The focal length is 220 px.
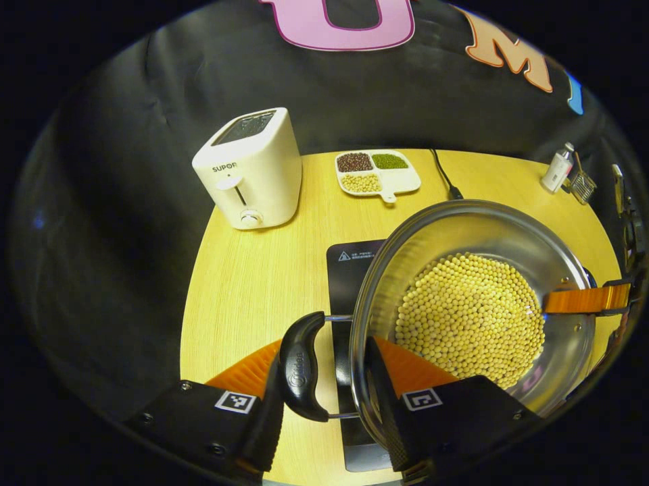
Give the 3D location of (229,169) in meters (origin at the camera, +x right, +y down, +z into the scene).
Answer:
(-0.118, -0.105, 0.236)

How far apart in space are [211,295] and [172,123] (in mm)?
462

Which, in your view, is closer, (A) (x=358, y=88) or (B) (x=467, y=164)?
(A) (x=358, y=88)

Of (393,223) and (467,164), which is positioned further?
(467,164)

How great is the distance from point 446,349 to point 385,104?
0.503m

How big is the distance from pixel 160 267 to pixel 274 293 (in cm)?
38.2

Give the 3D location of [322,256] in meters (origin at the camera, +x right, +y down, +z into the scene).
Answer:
(-0.003, 0.021, 0.304)

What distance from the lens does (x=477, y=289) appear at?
6.76 inches

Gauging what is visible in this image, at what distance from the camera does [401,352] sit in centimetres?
10.5

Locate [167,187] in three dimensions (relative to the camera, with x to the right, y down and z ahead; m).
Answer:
(-0.406, -0.167, 0.435)

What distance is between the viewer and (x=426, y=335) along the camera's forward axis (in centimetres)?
15.8

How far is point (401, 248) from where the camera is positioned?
0.144 metres

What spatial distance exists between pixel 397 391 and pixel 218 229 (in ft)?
1.247

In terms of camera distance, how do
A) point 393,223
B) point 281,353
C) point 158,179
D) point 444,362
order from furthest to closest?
1. point 158,179
2. point 393,223
3. point 444,362
4. point 281,353

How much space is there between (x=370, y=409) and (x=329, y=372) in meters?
0.108

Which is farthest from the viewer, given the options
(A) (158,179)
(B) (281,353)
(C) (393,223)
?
(A) (158,179)

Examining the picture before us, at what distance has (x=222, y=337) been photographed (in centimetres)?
23.8

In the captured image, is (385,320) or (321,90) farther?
(321,90)

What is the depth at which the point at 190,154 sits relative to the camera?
1.393ft

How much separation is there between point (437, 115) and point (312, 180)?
0.348 m

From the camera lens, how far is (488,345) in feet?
0.450

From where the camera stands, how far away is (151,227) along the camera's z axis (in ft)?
1.340

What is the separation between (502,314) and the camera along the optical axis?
151 mm
